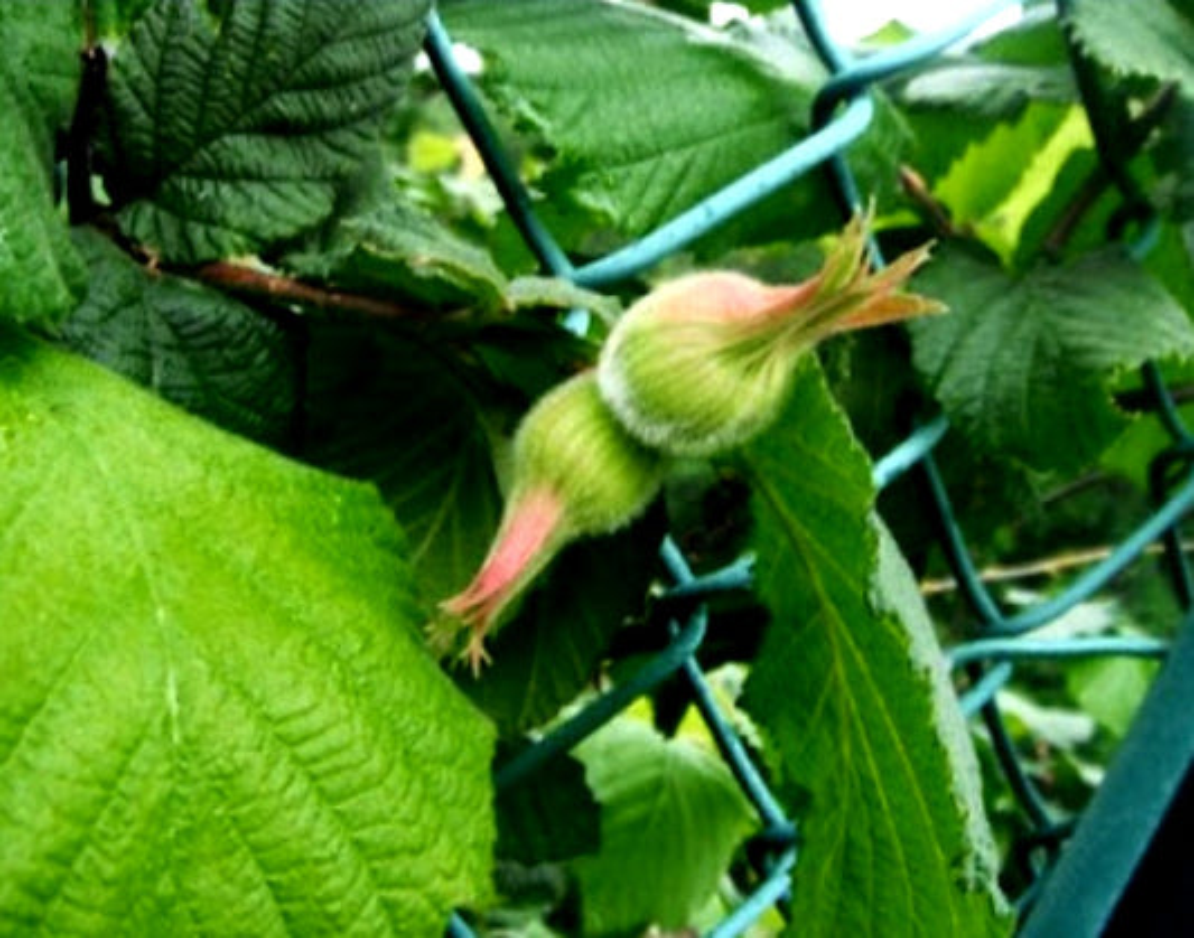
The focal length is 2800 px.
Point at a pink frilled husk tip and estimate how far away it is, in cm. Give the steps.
Pixel: (500, 574)
Endpoints: (449, 652), (554, 493)
Span in the image = sqrt((554 - 449)**2 + (652 - 493)**2) = 191 px
Actual span ~ 2.3 cm
Depth = focal length * actual span / span in the image = 2800 * 2.3 / 191 = 33.7 cm
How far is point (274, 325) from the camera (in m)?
0.359
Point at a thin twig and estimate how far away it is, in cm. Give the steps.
Pixel: (308, 294)
Endpoints: (193, 271), (449, 316)
Span in the image = sqrt((449 - 193)**2 + (316 - 271)**2) = 260 px
Actual span ~ 3.3 cm
Depth = focal length * actual span / span in the image = 2800 * 3.3 / 260 = 35.5 cm
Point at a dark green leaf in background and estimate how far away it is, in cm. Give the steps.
Pixel: (184, 343)
Endpoints: (77, 242), (294, 408)
Span in the image = sqrt((294 - 77)**2 + (408 - 242)**2) = 273 px
Actual span ~ 3.4 cm
Depth = focal length * actual span / span in the image = 2800 * 3.4 / 273 = 34.9 cm
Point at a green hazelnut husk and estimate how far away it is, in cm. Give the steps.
Pixel: (738, 343)
Endpoints: (612, 406), (926, 254)
Span in the image = sqrt((926 - 612)**2 + (406 - 254)**2) = 349 px
Actual span ~ 4.2 cm
Depth = focal length * actual span / span in the image = 2800 * 4.2 / 349 = 33.7 cm
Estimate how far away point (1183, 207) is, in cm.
50.3
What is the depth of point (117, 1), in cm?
34.8
